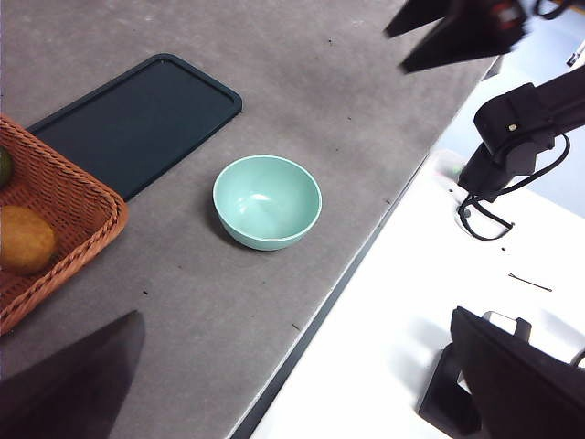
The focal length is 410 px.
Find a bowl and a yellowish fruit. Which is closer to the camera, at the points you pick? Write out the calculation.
Bowl: at (267, 200), depth ≈ 51.4 cm
Yellowish fruit: at (5, 167), depth ≈ 43.2 cm
Comparison: 43.2 < 51.4
Answer: yellowish fruit
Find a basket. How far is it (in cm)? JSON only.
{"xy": [65, 220], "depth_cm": 44.6}
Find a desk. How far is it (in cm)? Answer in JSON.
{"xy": [346, 110], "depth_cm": 64.5}
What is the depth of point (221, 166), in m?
0.539
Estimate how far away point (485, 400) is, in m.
0.102
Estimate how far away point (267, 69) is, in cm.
66.8
